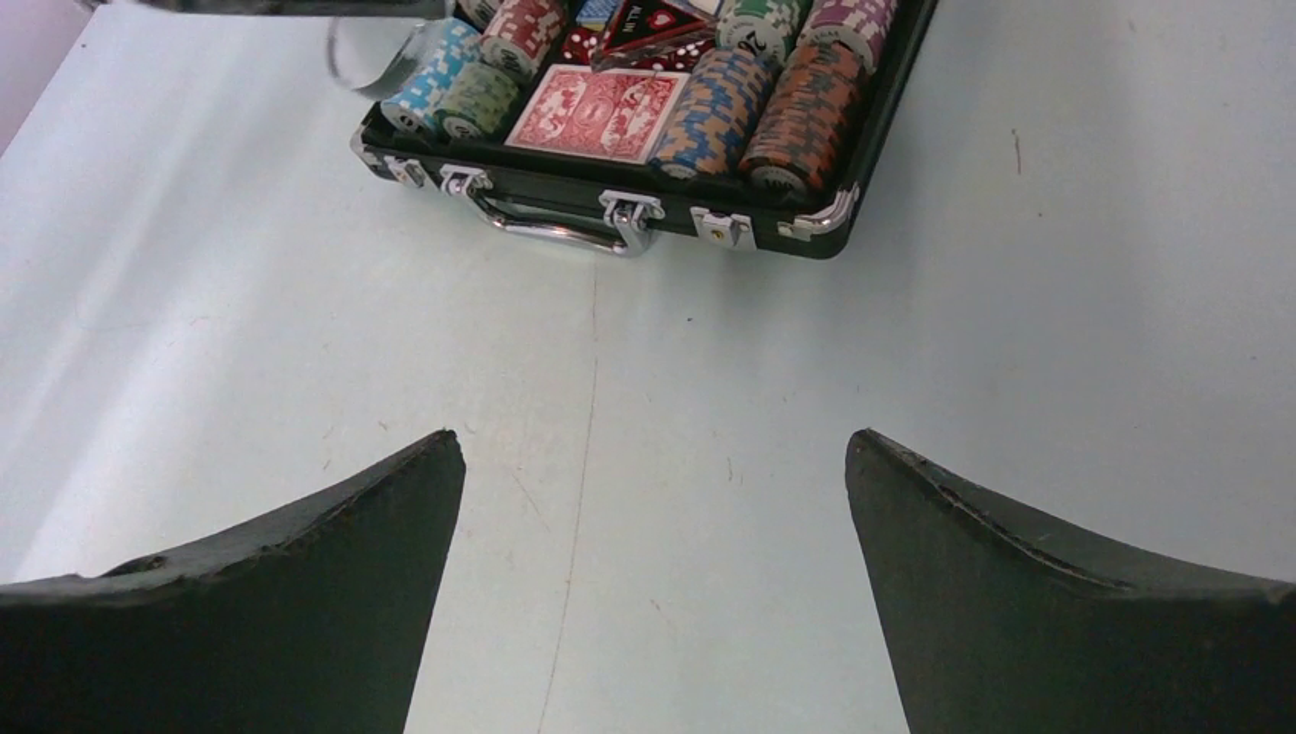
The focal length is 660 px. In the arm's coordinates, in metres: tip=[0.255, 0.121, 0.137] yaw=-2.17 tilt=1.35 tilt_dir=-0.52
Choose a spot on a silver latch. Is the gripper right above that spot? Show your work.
Silver latch: pixel (722, 228)
Going straight down, the gripper lands at: (763, 550)
Error right in the picture ~ 0.000 m
Error up in the picture ~ 0.128 m
Picture right, in the arm's axes = (cos(yaw), sin(yaw)) = (cos(-2.17), sin(-2.17)) = (-0.564, -0.826)
Picture up, in the arm's axes = (-sin(yaw), cos(yaw)) = (0.826, -0.564)
Move = error right * picture right + error up * picture up = 0.000 * (-0.564, -0.826) + 0.128 * (0.826, -0.564) = (0.106, -0.072) m
New position = tip + move = (0.255, 0.121) + (0.106, -0.072) = (0.361, 0.049) m
Distance to move = sqrt(0.106**2 + (-0.072)**2) = 0.128 m
Lined up (within 0.02 m)? 0.128 >= 0.02, so no
